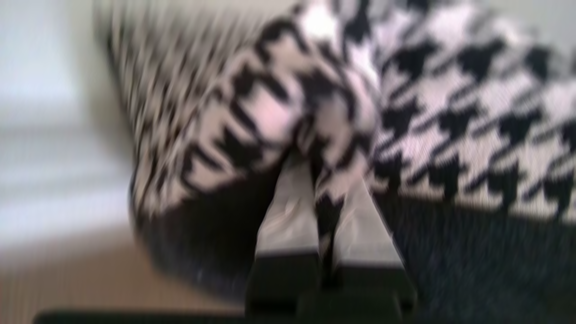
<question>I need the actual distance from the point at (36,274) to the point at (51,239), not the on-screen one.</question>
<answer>Straight line: 3.1 cm.</answer>
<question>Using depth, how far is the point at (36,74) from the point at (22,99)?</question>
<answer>That's roughly 2.6 cm.</answer>
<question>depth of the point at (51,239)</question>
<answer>Roughly 25.0 cm.</answer>
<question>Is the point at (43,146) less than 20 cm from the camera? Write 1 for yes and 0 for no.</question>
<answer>0</answer>
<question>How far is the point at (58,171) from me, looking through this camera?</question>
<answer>Somewhere near 23.8 cm.</answer>
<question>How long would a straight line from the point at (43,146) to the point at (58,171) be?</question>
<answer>It's about 2.3 cm.</answer>
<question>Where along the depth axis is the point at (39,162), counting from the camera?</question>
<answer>Approximately 23.3 cm.</answer>
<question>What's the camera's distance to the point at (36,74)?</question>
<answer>That's 24.6 cm.</answer>
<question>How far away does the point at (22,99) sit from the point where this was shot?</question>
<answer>Somewhere near 23.7 cm.</answer>
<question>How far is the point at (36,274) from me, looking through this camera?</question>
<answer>It's about 24.8 cm away.</answer>
